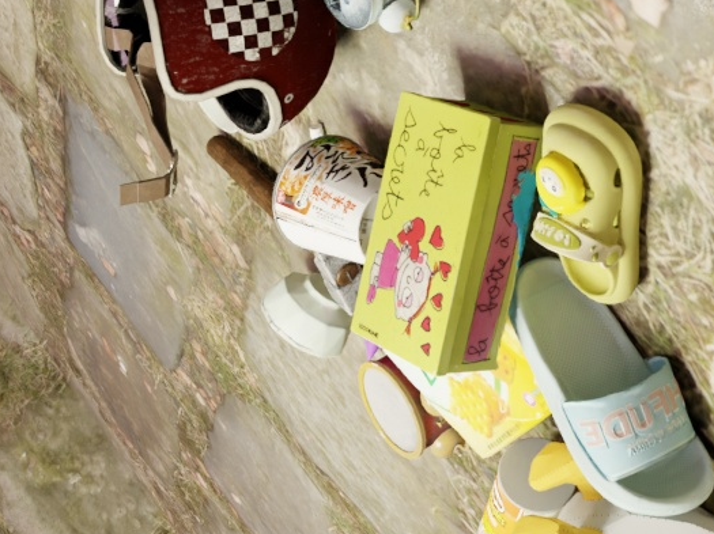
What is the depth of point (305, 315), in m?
1.457
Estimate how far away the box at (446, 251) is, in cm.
105.8
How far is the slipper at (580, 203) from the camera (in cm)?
98.8
